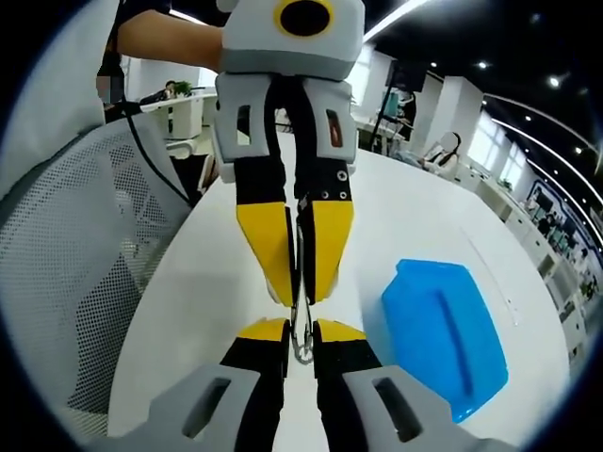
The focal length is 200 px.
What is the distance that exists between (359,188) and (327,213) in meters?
0.351

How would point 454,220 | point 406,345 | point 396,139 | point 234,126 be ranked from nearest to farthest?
point 234,126 < point 406,345 < point 454,220 < point 396,139

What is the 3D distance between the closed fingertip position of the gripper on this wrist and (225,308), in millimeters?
81

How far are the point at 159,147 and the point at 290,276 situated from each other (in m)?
0.247

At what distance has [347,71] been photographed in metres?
0.089

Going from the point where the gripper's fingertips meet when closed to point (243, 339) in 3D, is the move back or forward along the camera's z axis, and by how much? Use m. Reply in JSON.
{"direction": "back", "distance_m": 0.048}

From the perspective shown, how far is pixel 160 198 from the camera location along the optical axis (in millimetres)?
213

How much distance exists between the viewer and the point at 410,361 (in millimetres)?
124

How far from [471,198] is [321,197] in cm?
102.9

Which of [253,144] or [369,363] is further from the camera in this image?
[253,144]

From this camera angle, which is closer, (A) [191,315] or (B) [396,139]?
(A) [191,315]

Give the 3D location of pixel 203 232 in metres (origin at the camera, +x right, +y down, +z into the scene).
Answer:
(-0.124, 0.002, 0.225)

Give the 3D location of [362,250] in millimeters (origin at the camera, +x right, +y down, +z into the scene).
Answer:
(79, 26, 259)

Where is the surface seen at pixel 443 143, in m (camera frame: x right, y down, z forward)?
(1.685, -1.050, 1.791)

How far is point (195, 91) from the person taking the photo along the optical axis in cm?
285.1

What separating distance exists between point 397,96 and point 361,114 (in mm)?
2590

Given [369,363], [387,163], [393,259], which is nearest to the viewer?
[369,363]

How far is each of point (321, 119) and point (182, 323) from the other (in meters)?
0.186

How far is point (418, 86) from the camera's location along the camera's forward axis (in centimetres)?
118.9

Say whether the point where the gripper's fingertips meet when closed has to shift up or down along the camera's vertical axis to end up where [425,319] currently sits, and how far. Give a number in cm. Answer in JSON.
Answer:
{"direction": "down", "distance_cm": 4.1}

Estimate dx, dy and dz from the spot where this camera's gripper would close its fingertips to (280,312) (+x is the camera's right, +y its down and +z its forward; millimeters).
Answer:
(-25, 12, 44)

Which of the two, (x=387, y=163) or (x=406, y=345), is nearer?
(x=406, y=345)

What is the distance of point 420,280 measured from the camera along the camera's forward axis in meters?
0.195

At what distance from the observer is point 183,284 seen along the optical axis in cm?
16.5

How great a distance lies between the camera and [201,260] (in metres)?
0.193

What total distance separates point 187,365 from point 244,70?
0.206 meters

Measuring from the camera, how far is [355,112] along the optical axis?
366.2 centimetres
